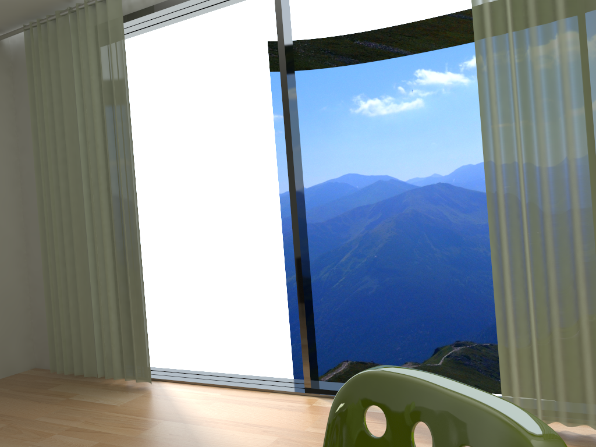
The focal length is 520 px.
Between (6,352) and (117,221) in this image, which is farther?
(6,352)

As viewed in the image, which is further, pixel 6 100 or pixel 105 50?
pixel 6 100

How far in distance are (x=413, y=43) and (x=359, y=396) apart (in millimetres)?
8786

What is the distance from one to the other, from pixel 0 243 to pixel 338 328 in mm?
6268

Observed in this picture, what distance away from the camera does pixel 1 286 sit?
3904 millimetres

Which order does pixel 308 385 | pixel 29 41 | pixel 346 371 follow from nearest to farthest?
pixel 308 385 < pixel 29 41 < pixel 346 371

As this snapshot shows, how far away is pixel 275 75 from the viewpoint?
9119 mm

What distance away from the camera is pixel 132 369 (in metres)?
3.44

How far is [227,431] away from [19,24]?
11.0 ft

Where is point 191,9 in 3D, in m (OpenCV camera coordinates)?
(-0.69, -1.40, 3.36)

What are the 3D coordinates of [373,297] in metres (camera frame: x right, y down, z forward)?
(1.33, 1.29, 9.06)

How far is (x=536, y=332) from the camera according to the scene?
2.25 metres

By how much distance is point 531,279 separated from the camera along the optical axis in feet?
7.39

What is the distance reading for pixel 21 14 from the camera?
3702 mm

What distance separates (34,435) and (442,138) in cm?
747

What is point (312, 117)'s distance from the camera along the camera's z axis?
30.1ft

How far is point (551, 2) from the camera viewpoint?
87.2 inches

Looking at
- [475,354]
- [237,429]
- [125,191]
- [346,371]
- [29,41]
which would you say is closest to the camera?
[237,429]

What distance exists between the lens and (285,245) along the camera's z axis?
9.11m

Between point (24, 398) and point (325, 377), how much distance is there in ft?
21.3

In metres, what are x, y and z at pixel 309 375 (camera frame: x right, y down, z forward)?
(0.07, 0.88, 2.98)

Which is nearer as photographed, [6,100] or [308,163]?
[6,100]

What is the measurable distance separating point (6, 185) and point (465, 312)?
23.0 feet
